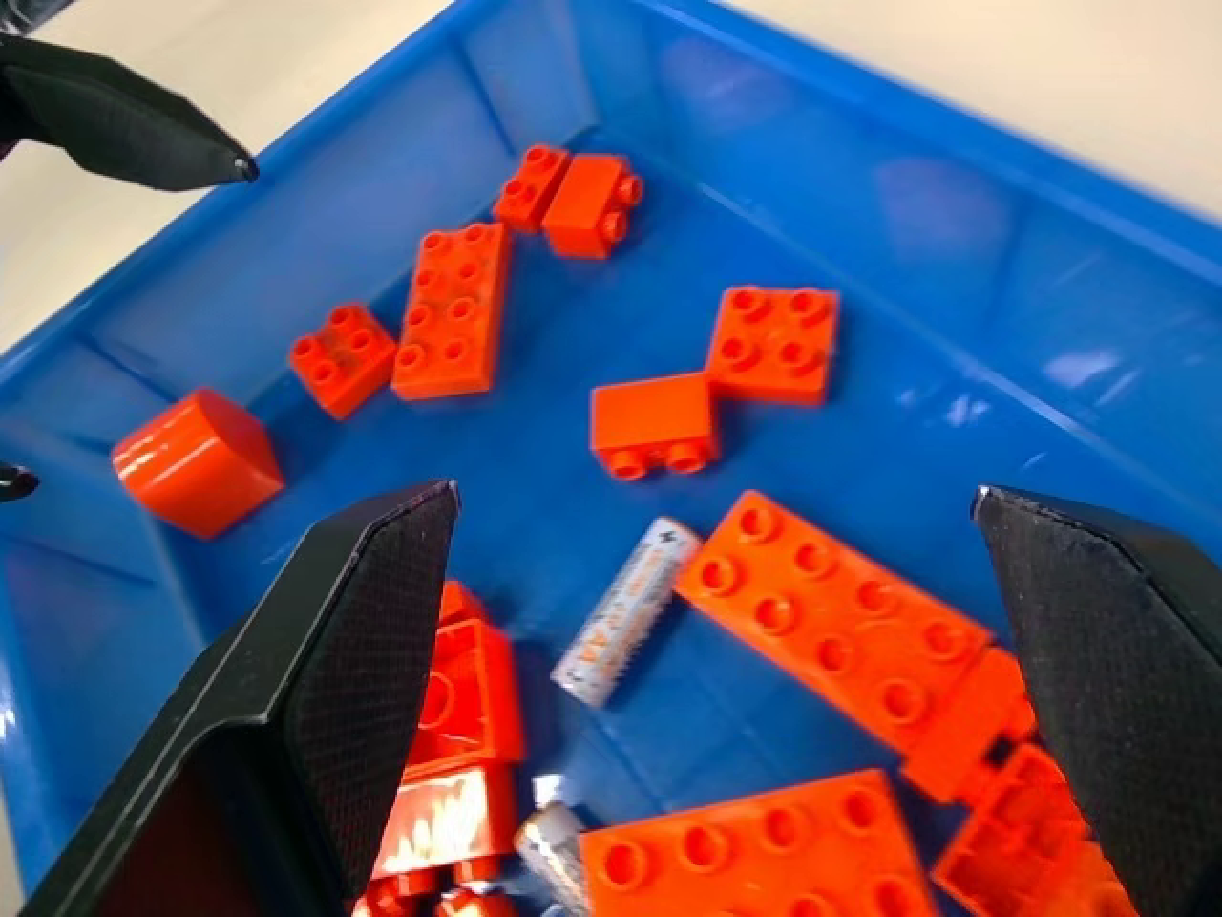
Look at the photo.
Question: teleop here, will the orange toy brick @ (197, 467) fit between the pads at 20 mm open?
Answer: Nope.

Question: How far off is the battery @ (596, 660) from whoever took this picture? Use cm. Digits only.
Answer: 16.6

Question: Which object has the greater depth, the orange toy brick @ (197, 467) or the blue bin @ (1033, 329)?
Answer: orange toy brick

